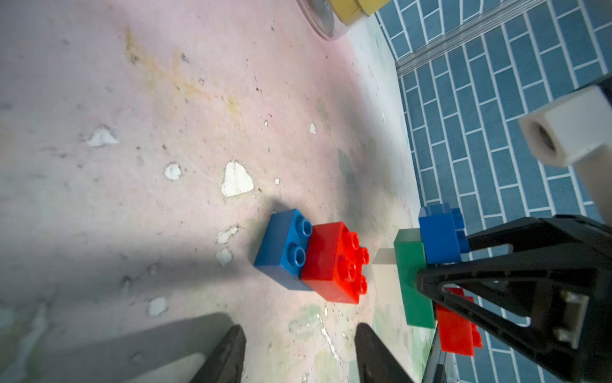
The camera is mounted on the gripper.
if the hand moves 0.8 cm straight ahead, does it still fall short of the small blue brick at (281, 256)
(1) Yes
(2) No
(1) Yes
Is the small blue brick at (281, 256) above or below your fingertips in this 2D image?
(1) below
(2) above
(2) above
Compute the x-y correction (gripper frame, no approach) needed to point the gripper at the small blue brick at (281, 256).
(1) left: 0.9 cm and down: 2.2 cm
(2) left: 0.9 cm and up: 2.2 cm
(2) left: 0.9 cm and up: 2.2 cm
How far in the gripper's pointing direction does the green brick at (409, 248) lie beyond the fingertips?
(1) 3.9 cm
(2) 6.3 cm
(2) 6.3 cm
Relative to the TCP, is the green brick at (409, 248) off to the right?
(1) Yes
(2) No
(1) Yes
